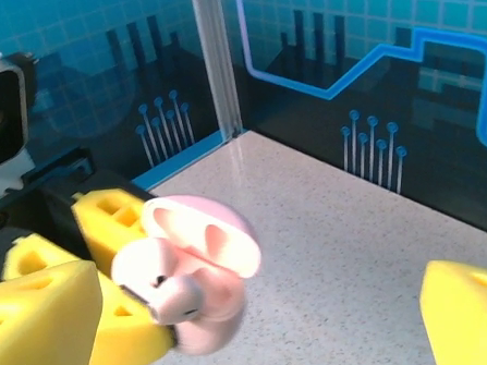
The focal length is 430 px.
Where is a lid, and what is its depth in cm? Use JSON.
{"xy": [203, 226], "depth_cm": 14.8}
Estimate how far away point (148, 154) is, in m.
0.91
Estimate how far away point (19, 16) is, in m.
0.67
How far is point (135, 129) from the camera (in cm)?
86.7
